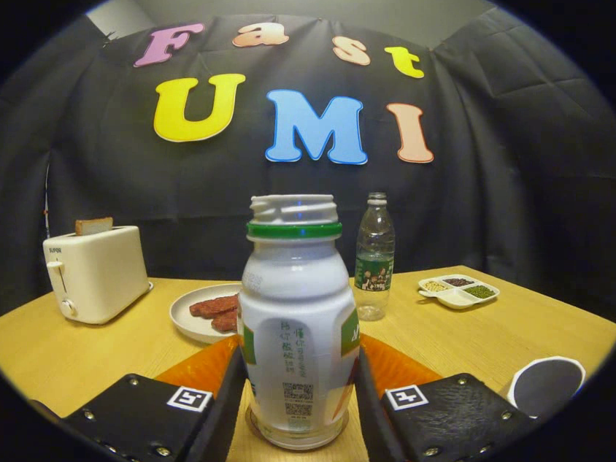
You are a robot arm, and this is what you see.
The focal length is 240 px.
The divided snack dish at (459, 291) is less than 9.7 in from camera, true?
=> no
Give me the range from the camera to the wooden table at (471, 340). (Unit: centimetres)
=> It's 23.5 cm away.
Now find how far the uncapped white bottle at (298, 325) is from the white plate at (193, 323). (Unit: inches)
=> About 9.9 in, straight-line.
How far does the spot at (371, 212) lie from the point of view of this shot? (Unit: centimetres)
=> Depth: 36.6 cm.
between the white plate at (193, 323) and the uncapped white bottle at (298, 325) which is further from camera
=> the white plate
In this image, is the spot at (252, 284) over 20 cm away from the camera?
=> no
